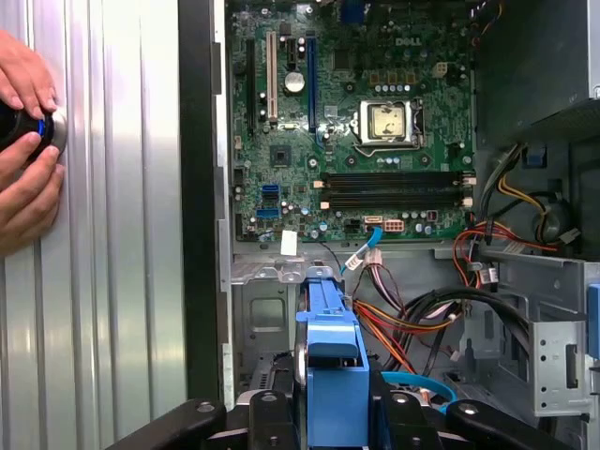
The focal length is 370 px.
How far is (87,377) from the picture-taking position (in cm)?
39.3

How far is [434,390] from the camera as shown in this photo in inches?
10.43

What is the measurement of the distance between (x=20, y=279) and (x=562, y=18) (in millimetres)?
541

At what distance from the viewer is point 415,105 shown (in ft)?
1.239

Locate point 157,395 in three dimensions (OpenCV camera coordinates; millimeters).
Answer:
(-152, 178, 396)

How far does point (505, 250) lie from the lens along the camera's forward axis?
0.338 meters

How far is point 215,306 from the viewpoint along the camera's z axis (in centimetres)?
22.3

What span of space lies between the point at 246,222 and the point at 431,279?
8.02 inches

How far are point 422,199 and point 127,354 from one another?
351mm

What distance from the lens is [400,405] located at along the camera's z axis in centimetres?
10.5

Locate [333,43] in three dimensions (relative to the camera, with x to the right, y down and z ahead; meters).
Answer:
(0.034, -0.191, 0.379)

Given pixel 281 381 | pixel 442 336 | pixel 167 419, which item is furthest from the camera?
pixel 442 336

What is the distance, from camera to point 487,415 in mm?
101

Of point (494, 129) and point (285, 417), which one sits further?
point (494, 129)

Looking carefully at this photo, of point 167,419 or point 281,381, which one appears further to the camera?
point 281,381

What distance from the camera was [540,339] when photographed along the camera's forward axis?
0.236 metres

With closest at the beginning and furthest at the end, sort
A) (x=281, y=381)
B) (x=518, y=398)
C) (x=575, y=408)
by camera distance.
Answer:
1. (x=281, y=381)
2. (x=575, y=408)
3. (x=518, y=398)

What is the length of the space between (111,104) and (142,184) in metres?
0.092

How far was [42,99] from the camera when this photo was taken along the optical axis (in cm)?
36.5

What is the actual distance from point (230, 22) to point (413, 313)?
0.339 meters

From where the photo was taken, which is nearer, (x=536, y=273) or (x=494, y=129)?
(x=536, y=273)

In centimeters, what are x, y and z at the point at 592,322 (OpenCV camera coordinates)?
(18.4, 5.9, 23.1)

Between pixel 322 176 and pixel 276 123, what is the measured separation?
73 millimetres
